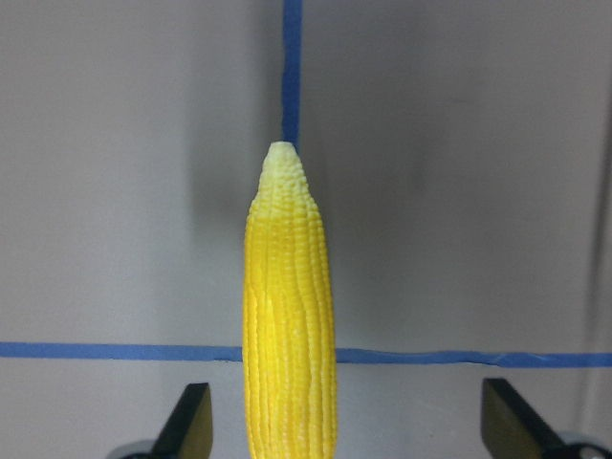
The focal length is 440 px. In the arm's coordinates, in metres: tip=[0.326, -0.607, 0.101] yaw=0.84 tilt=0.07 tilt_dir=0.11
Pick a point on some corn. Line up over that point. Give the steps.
Corn: pixel (288, 332)
Where the gripper would land: (326, 322)
Gap right in the picture ≈ -0.021 m
Gap up in the picture ≈ -0.002 m
Picture right, in the arm's axes = (cos(yaw), sin(yaw)) = (cos(0.84), sin(0.84)) = (0.667, 0.745)
Picture up, in the arm's axes = (-sin(yaw), cos(yaw)) = (-0.745, 0.667)
Move = gap right × picture right + gap up × picture up = -0.021 × (0.667, 0.745) + (-0.002) × (-0.745, 0.667) = (-0.013, -0.017) m
Goal = tip + move = (0.326, -0.607) + (-0.013, -0.017) = (0.313, -0.624) m
Length of the move = √((-0.013)² + (-0.017)²) = 0.021 m
Already lined up (within 0.02 m)? 0.021 ≥ 0.02, so no
